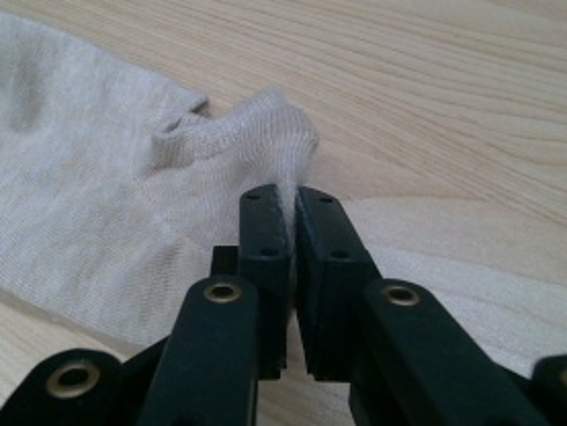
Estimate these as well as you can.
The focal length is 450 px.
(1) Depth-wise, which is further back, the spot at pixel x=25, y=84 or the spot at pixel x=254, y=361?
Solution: The spot at pixel x=25, y=84.
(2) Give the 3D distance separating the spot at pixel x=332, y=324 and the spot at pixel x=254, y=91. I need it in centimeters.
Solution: Approximately 10.7 cm.
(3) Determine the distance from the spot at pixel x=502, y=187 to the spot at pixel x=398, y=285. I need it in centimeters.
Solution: Approximately 8.9 cm.
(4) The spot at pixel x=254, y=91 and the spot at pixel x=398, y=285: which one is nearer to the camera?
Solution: The spot at pixel x=398, y=285.
